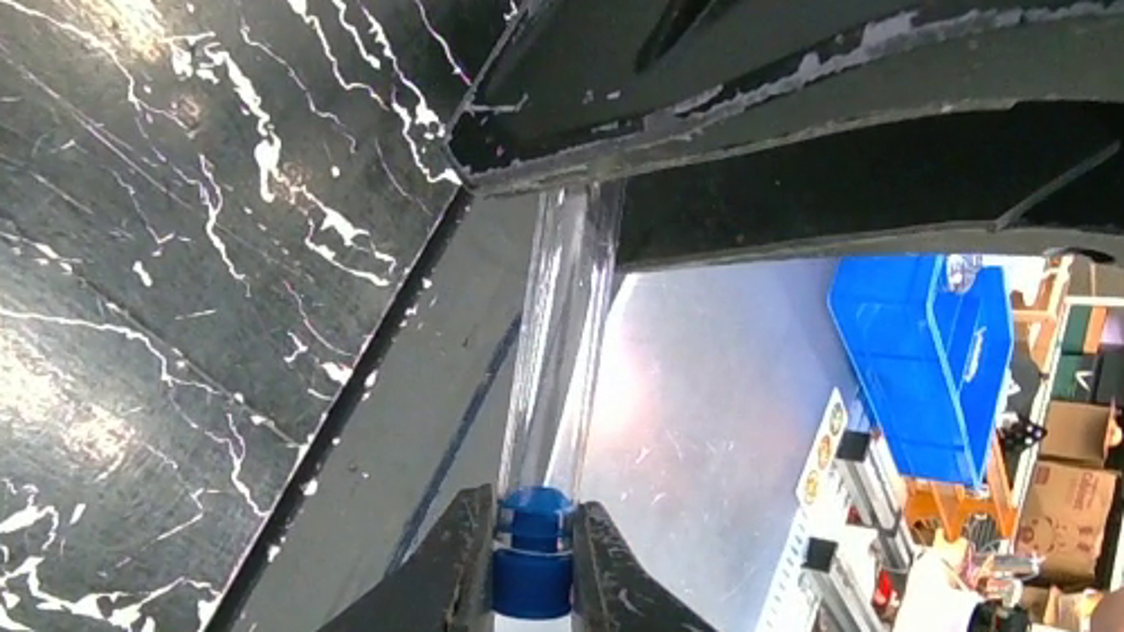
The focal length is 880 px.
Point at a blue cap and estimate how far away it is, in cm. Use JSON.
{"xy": [533, 561], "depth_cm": 12.7}
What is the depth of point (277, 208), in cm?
31.6
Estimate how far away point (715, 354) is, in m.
0.59
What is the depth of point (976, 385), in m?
1.00
